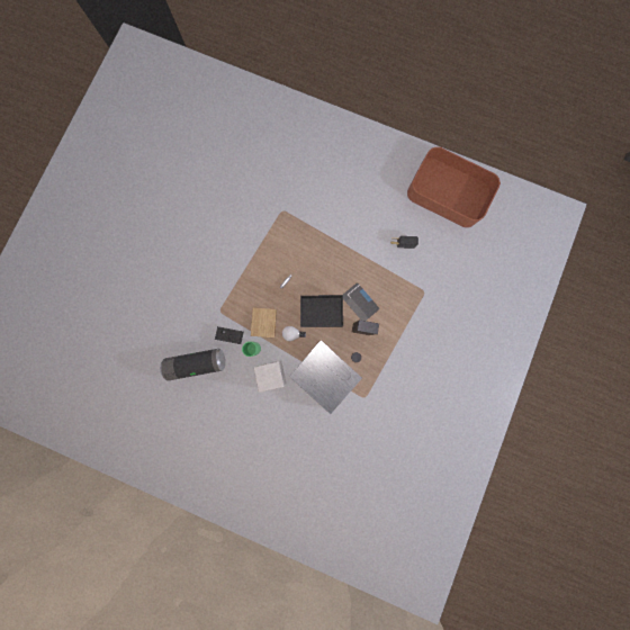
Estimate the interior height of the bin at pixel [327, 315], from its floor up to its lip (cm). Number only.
4.2
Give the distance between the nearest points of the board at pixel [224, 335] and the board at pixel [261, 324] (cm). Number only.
1.9
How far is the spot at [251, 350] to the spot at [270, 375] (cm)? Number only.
9.3
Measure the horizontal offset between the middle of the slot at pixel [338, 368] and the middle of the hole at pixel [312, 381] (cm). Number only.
6.3
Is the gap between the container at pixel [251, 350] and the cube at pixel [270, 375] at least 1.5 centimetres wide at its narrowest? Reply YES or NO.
YES
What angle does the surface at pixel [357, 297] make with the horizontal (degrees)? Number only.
0
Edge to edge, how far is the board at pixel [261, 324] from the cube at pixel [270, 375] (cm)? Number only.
5.6
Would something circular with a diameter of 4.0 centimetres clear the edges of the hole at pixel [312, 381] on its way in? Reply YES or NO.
NO
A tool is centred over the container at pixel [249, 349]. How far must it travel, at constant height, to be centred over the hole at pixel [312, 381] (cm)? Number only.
15.9
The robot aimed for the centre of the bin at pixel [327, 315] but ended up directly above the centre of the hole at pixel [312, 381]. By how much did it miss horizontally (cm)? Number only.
15.9
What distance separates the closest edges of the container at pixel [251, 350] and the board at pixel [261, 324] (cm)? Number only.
1.2
